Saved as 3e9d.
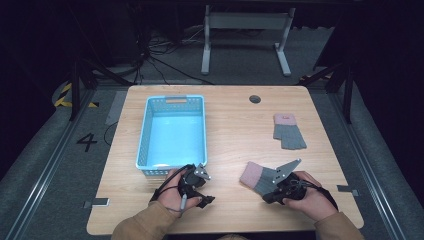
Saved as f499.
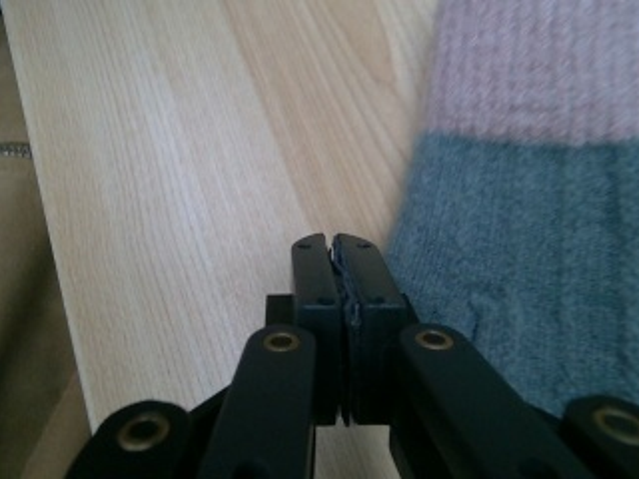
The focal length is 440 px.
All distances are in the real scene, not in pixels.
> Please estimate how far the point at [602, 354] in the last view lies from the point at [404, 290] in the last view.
4.9 centimeters
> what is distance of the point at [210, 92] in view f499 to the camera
The depth is 14.4 centimeters.
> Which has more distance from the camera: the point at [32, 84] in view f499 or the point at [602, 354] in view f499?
The point at [32, 84] in view f499, it's more distant.
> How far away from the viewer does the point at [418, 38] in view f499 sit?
The depth is 13.7 centimeters.
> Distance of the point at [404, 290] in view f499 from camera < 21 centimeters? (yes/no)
yes
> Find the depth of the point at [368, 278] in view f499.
Somewhere near 8.3 centimeters.
